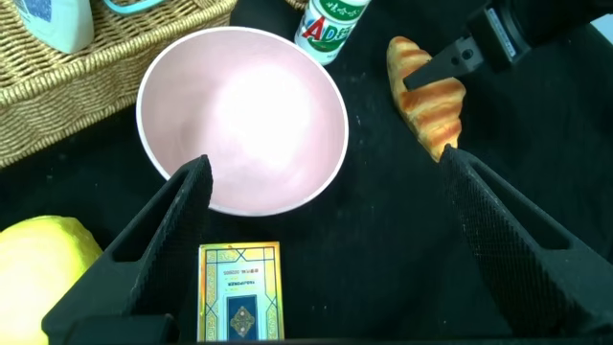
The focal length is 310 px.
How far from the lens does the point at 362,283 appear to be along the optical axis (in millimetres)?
270

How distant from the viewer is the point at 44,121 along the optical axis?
21.3cm

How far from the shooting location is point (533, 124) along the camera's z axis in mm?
418

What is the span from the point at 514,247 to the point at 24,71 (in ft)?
1.090

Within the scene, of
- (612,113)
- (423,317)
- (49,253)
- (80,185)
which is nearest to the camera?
(49,253)

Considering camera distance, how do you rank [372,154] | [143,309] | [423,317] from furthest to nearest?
[372,154]
[423,317]
[143,309]

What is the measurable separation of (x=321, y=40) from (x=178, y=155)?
0.594ft

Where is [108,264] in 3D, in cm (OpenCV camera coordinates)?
(-4.5, 2.2, 7.2)

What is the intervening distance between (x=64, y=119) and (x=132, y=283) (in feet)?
0.716

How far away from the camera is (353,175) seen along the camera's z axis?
30.7 centimetres

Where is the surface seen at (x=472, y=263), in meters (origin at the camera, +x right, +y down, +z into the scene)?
(0.174, 0.093, 0.311)

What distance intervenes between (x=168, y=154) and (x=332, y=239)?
6.05 inches

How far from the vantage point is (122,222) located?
0.231 meters

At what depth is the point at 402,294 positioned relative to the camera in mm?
277

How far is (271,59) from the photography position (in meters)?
0.263

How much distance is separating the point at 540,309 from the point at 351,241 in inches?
8.37

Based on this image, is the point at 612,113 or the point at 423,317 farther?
the point at 612,113

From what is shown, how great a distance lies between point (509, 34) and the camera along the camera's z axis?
0.788ft

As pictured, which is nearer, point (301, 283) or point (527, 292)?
point (527, 292)

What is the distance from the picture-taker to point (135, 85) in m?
0.249

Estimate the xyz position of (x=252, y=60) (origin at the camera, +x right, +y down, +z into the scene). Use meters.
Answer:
(-0.041, -0.094, 0.263)

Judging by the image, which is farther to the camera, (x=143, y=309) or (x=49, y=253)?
(x=49, y=253)

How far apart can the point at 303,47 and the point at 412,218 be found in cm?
21.0
